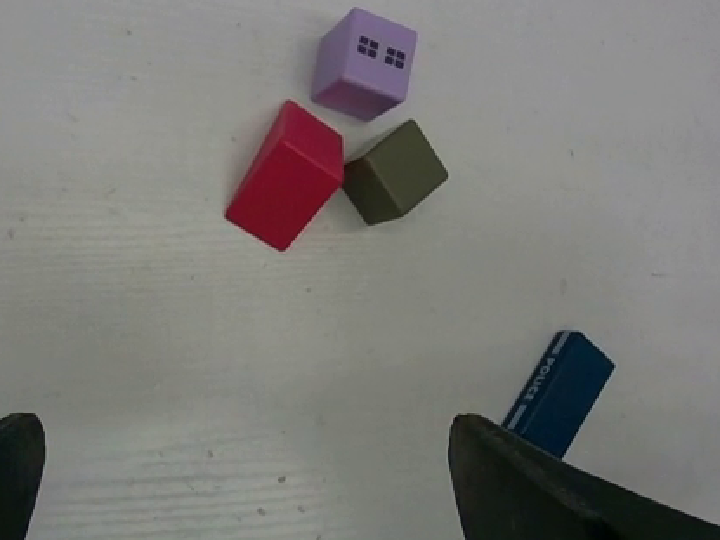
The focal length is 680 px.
Is the statement 'the blue block at column 561, row 389 is to the right of the gripper, as the camera sees it' true or false?
Answer:
True.
Scanning this image right to left, as in Arabic, would you reach the blue block at column 561, row 389 before or after the centre?
Answer:
Before.
